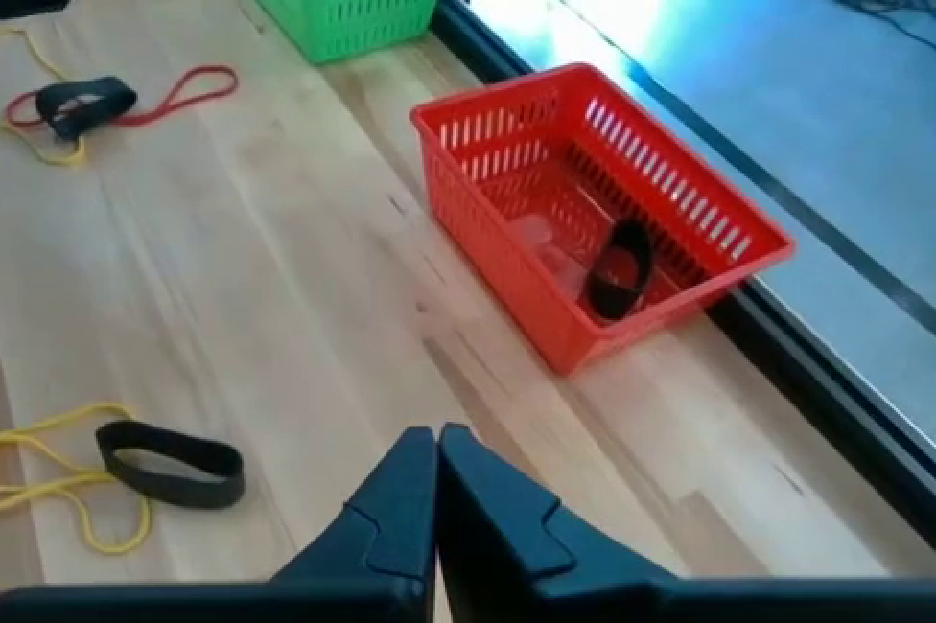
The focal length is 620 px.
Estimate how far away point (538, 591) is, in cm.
5.6
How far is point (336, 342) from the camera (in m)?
0.293
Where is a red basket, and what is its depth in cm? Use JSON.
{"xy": [526, 142], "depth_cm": 34.7}
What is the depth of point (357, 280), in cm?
31.5
